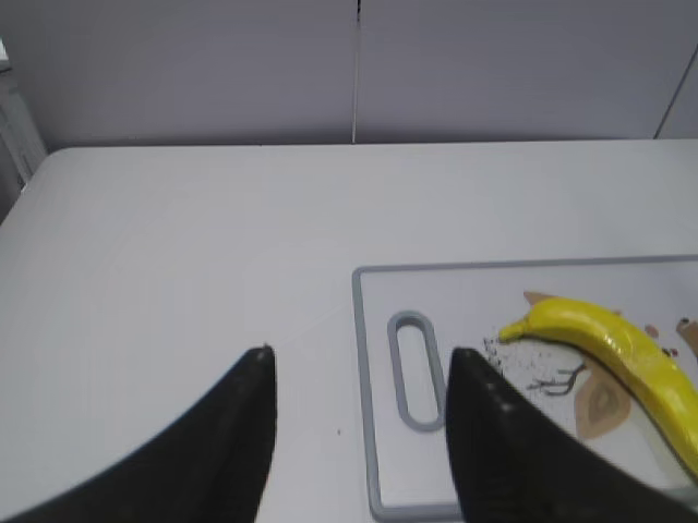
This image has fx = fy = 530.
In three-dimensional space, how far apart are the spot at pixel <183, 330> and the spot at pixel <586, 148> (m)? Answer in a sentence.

The actual distance between the spot at pixel <183, 330> and the spot at pixel <586, 148> is close to 0.529m.

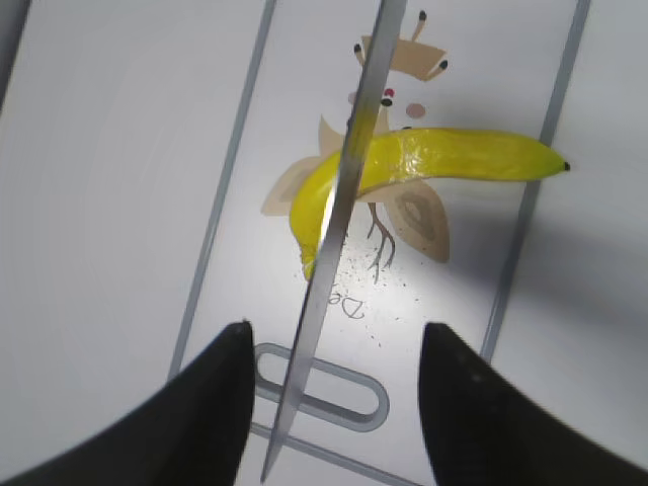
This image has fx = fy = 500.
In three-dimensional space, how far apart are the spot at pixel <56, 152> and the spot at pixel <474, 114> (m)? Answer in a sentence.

The actual distance between the spot at pixel <56, 152> and the spot at pixel <474, 114> is close to 0.340m.

